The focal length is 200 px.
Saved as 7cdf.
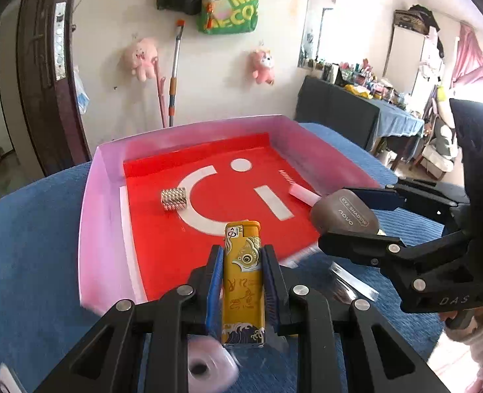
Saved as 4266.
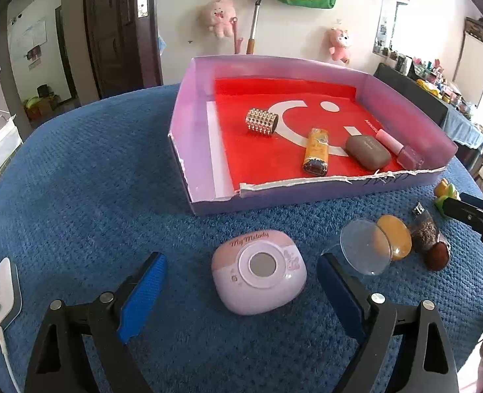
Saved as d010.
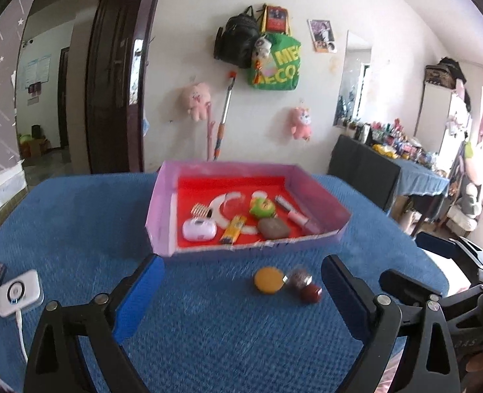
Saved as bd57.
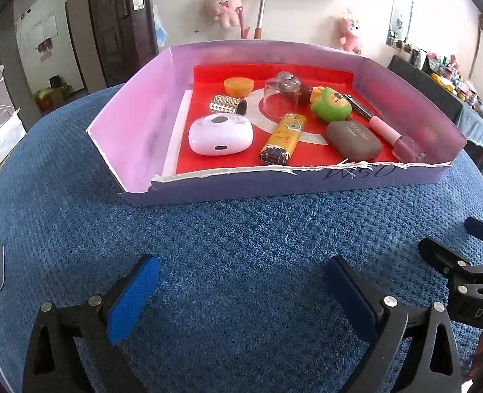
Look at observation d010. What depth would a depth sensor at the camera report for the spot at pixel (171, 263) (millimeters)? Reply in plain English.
Somewhere near 254 mm.

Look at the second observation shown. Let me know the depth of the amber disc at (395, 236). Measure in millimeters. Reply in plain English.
Somewhere near 118 mm.

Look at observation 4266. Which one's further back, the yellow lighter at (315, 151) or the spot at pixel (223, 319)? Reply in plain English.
The yellow lighter at (315, 151) is deeper.

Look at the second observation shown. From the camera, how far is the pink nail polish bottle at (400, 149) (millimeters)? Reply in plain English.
Estimated at 198 mm.

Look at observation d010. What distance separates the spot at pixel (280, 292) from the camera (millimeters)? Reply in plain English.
It's about 240 mm away.

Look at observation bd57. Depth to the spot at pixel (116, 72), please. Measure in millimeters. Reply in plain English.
Roughly 666 mm from the viewpoint.

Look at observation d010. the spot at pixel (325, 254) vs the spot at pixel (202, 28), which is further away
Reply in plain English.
The spot at pixel (202, 28) is further away.

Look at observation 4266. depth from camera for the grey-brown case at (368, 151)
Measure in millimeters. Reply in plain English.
182 mm.

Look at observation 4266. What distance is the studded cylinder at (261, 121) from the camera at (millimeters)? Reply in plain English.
The studded cylinder at (261, 121) sits about 201 mm away.

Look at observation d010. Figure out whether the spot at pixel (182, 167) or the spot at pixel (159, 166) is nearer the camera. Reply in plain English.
That would be the spot at pixel (182, 167).

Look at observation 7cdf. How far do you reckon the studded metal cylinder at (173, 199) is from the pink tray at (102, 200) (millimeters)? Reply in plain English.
Just about 93 mm.

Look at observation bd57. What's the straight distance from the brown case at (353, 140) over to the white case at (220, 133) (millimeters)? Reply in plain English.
Roughly 114 mm in a straight line.

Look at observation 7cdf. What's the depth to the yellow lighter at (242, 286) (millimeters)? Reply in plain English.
The camera is 103 mm from the yellow lighter at (242, 286).

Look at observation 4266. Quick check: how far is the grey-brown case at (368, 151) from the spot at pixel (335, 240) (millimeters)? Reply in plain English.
Approximately 114 mm.

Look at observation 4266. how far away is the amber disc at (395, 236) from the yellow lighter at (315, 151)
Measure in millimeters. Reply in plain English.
They're about 105 mm apart.

